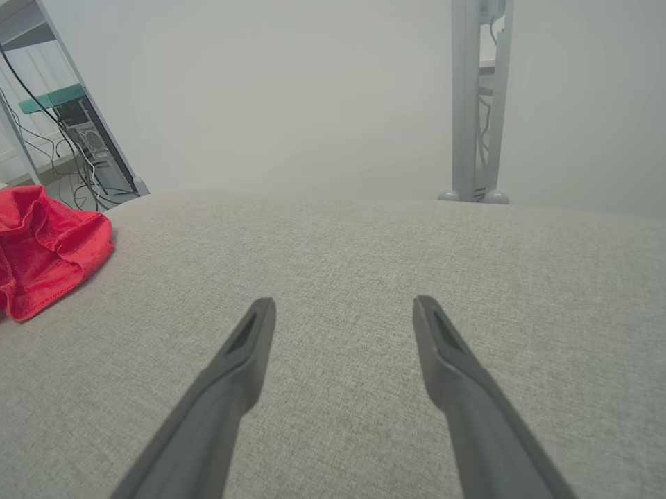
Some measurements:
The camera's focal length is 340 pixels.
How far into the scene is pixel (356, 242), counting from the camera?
28.2 centimeters.

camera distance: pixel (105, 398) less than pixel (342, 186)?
Yes.

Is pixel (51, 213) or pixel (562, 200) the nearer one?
Pixel (51, 213).

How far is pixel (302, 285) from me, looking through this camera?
24.4 centimeters.

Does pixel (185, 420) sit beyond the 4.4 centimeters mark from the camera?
Yes.

